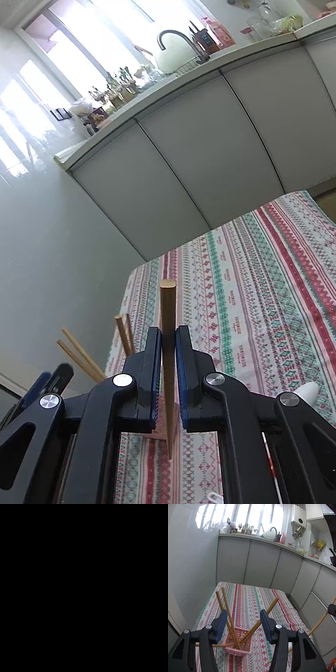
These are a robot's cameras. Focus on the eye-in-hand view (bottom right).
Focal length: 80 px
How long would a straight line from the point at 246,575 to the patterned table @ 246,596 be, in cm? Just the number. 58.2
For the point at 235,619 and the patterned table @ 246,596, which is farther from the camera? patterned table @ 246,596
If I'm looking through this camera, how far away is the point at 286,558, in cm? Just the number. 98.2
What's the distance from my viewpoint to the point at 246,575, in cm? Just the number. 108.0
